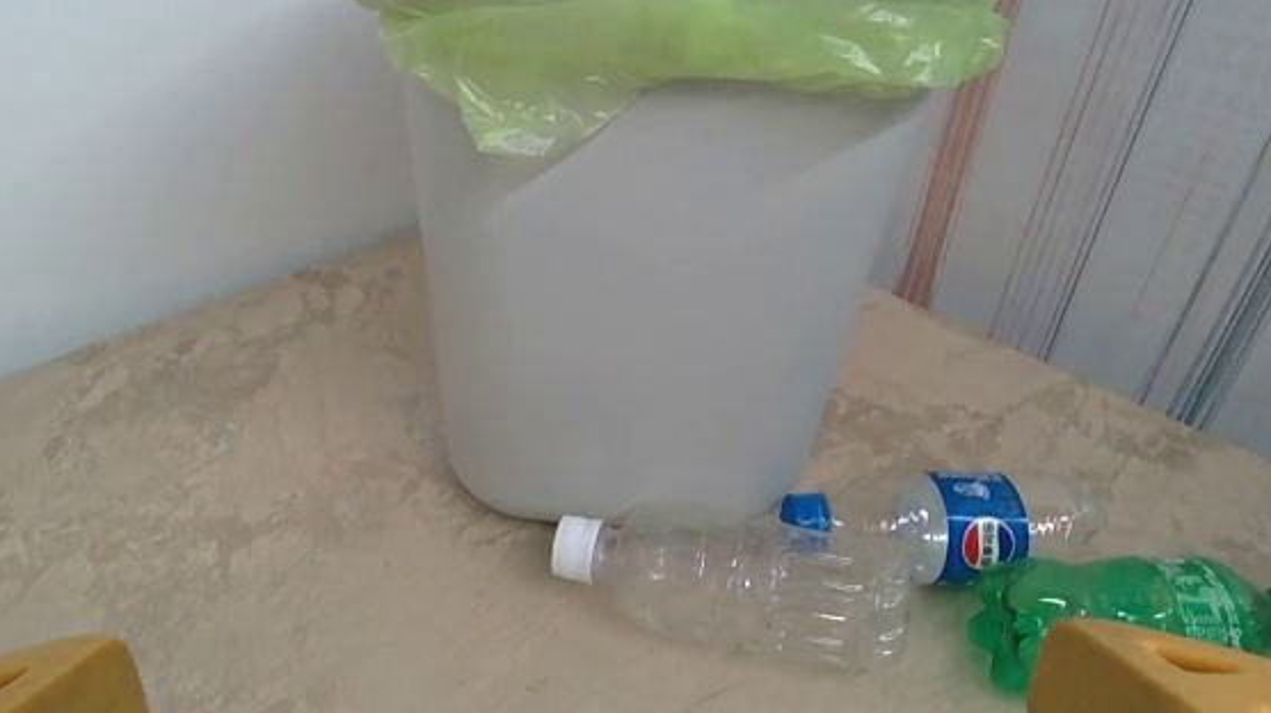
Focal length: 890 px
**With the least rotation, the arm should get the green bottle at 1192,597 off the edge of the image. Should the camera yaw right or left?
A: left
B: right**
A

**A list of the two items meant to run from left to right was accidentally written right to left. Which item heads that mistaken list, the plastic bottle at 700,574 or the green bottle at 1192,597?
A: the plastic bottle
B: the green bottle**
B

